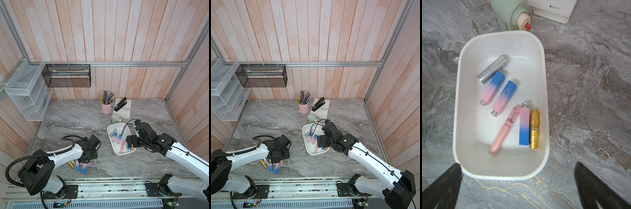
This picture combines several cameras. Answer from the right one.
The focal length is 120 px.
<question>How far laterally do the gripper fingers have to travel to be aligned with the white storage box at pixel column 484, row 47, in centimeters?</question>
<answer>7.8 cm left or so.</answer>
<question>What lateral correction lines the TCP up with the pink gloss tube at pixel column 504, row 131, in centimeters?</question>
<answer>Should be 3.3 cm left.</answer>
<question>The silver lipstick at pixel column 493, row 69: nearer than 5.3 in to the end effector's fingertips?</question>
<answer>No</answer>
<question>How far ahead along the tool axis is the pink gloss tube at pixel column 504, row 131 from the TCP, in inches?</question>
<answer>The pink gloss tube at pixel column 504, row 131: 5.3 in.</answer>
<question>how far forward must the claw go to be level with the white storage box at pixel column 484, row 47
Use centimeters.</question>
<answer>Roughly 21.6 cm ahead of the tips.</answer>
